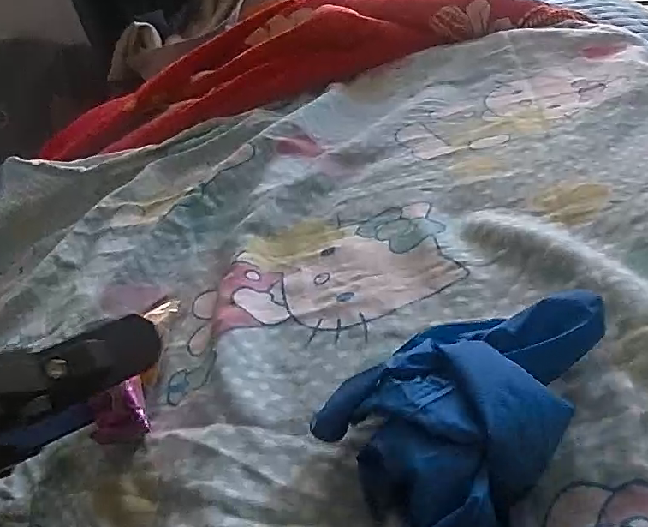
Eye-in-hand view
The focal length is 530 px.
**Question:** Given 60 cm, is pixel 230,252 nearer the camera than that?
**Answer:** Yes

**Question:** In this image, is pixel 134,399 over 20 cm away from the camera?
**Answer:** No

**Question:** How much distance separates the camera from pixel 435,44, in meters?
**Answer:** 0.420 m

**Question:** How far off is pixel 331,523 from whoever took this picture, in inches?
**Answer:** 4.9 in

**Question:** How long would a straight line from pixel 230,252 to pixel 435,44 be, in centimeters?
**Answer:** 28.1 cm

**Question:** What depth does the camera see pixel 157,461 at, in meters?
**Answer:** 0.166 m

